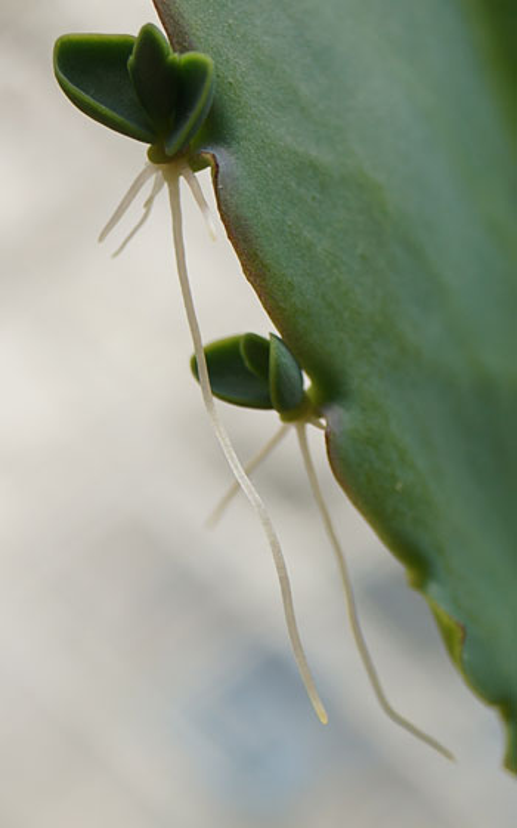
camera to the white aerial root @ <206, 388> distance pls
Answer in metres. 0.077 m
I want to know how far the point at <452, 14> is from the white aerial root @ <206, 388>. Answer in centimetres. 2.5 cm
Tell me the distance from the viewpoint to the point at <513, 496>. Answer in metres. 0.083 m
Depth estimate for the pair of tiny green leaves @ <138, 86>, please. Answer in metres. 0.073 m
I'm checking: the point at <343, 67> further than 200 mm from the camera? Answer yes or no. no
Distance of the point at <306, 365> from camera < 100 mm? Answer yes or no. yes
